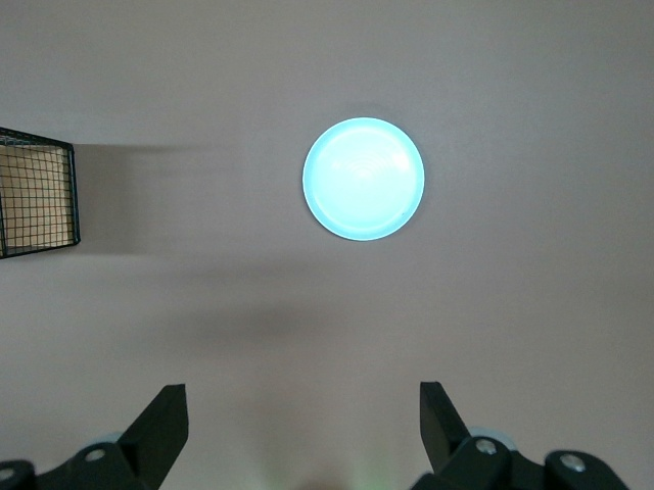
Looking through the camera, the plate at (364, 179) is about 0.616 metres away.
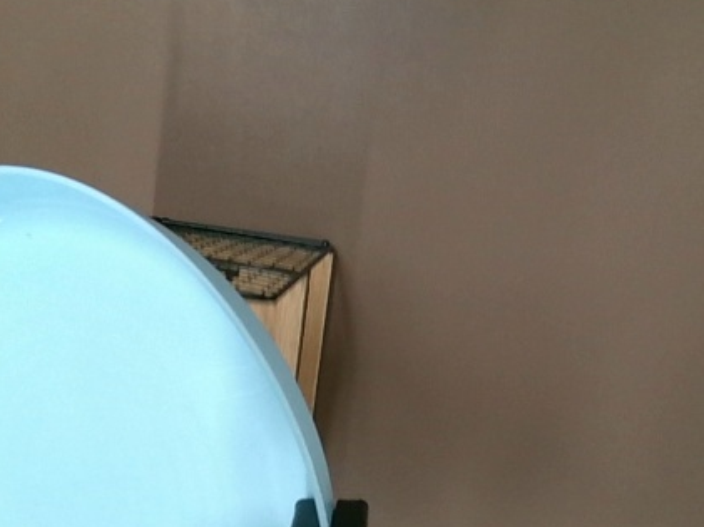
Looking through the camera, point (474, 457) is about 0.560 metres away.
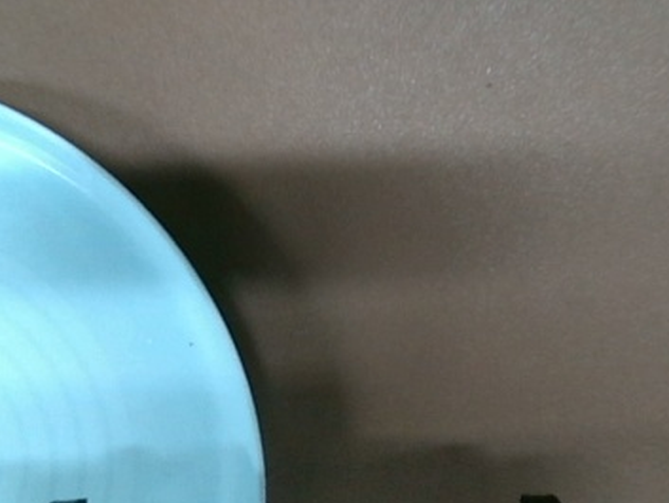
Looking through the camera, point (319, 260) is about 0.177 metres away.
